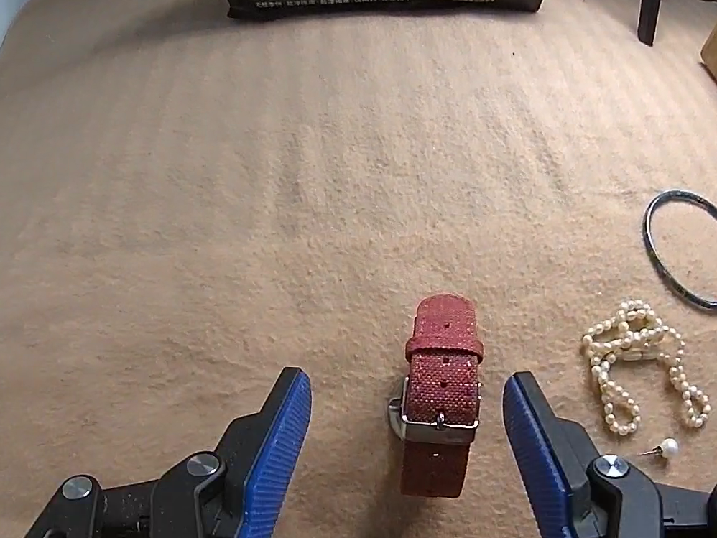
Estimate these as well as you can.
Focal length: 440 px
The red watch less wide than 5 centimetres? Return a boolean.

true

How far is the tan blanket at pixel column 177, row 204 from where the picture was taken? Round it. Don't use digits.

nineteen centimetres

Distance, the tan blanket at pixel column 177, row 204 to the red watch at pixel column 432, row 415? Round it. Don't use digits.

sixteen centimetres

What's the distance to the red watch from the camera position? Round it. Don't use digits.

eleven centimetres

